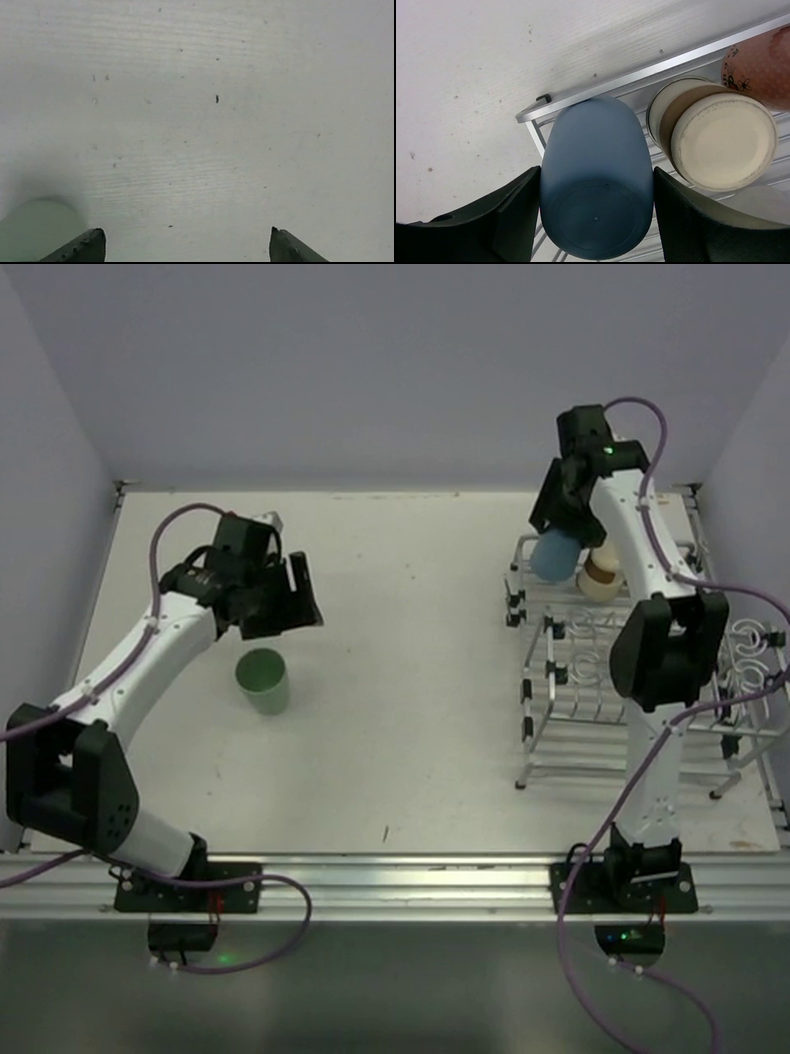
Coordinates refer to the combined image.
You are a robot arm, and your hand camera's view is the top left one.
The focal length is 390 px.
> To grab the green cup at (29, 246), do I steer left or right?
left
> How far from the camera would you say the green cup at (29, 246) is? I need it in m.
0.185 meters
